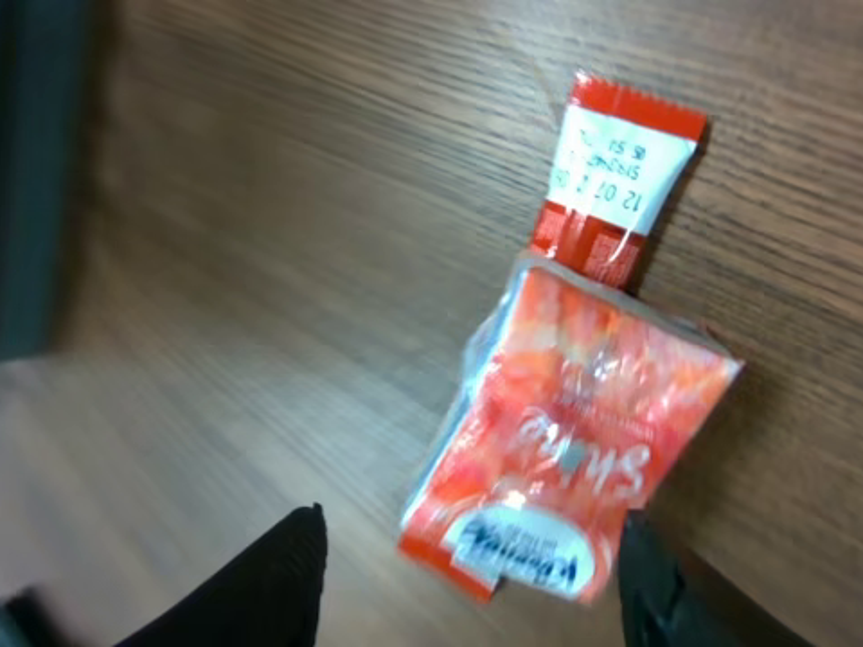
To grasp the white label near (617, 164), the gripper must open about 0.029 metres.
